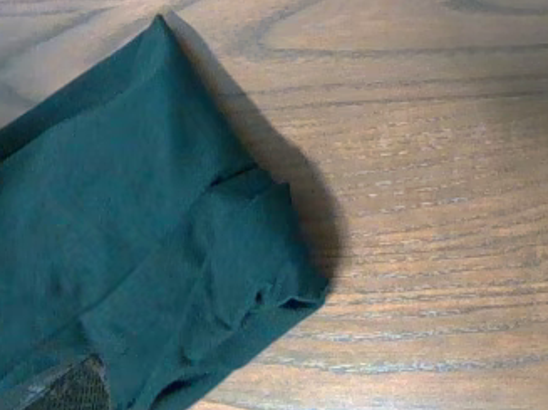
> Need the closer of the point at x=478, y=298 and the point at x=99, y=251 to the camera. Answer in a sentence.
From the camera's viewpoint, the closer of the point at x=478, y=298 and the point at x=99, y=251 is the point at x=478, y=298.
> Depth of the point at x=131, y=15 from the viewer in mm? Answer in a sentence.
The depth of the point at x=131, y=15 is 388 mm.
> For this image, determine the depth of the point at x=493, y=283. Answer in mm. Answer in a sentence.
The point at x=493, y=283 lies at roughly 264 mm from the camera.
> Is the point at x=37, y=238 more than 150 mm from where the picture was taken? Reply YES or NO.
YES
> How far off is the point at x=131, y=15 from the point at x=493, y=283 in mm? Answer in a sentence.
A string stretched from the point at x=493, y=283 to the point at x=131, y=15 would measure 293 mm.
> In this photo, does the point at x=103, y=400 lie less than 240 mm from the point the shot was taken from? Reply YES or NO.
YES
